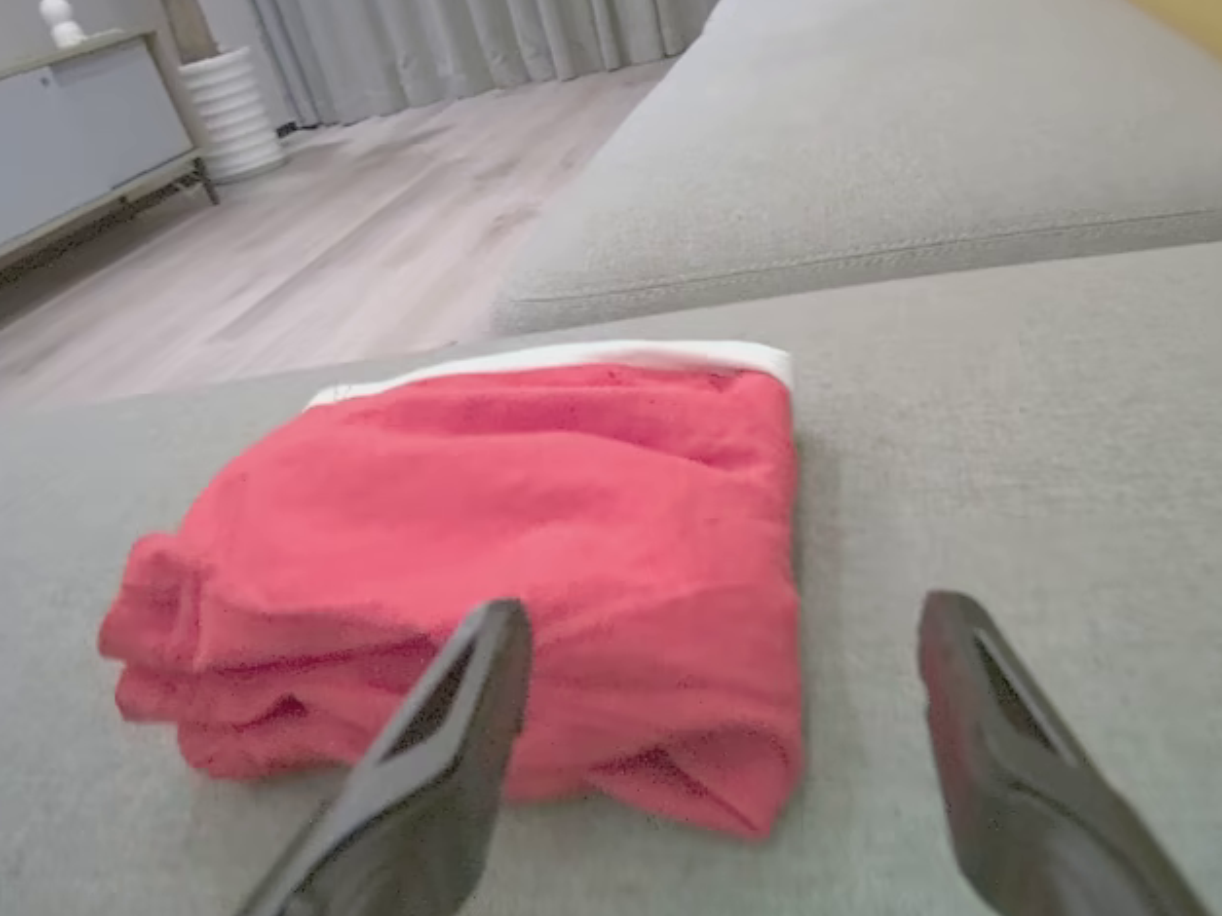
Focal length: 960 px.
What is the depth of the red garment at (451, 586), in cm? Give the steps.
True span ≈ 13.9 cm
Endpoints: (127, 568), (797, 607)
Apparent span = √((797 - 127)² + (607 - 568)²) = 671 px
Depth = focal length · true span / apparent span = 960 · 13.9 / 671 = 19.9 cm
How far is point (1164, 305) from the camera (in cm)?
33.9
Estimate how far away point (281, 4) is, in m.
3.58
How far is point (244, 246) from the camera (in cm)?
239.7
